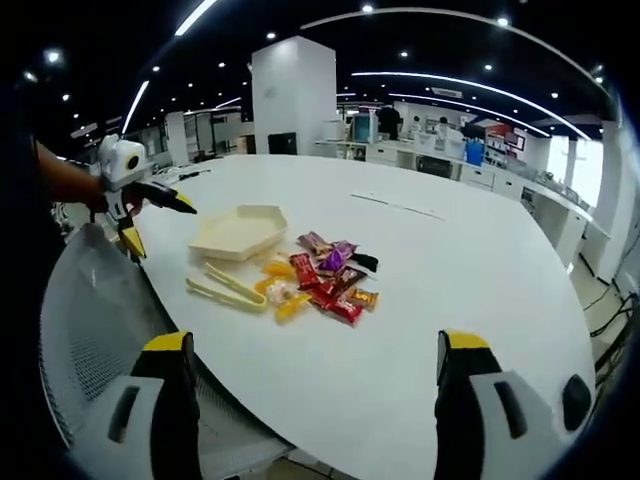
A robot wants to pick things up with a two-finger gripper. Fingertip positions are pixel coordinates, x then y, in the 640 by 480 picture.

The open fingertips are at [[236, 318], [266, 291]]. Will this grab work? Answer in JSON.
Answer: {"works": false, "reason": "off_balance"}

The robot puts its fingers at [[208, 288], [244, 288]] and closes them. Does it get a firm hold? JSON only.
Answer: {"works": false, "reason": "too_narrow"}

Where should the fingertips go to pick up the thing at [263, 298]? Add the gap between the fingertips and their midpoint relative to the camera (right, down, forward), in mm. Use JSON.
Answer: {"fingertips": [[211, 300], [239, 277]], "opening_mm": 61, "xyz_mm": [-138, 70, 294]}

